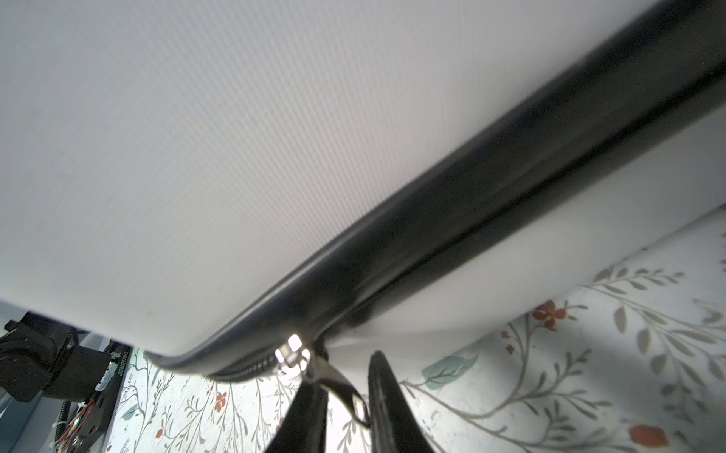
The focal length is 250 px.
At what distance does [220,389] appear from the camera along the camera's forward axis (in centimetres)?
24.1

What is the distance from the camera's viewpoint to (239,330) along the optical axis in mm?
74

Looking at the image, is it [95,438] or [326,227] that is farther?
[95,438]

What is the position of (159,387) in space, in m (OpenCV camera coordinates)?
(-0.227, 0.188, 0.304)

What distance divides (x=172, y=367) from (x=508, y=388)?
0.142 meters

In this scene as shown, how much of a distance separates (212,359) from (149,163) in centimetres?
6.1

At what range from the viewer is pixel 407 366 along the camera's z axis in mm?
136

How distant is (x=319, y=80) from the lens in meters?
0.044

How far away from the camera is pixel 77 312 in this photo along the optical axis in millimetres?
60

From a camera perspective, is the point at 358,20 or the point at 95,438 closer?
the point at 358,20

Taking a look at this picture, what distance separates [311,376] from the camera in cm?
7.6

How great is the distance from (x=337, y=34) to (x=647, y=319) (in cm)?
16.1

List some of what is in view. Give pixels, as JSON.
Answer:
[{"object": "black zip band", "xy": [471, 204]}]

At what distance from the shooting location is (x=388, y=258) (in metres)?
0.068

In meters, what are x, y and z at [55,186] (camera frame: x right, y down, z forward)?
(-0.051, -0.006, 0.044)

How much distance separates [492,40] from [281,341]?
3.46 inches

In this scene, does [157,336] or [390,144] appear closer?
[390,144]

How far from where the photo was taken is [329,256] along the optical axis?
0.065 metres
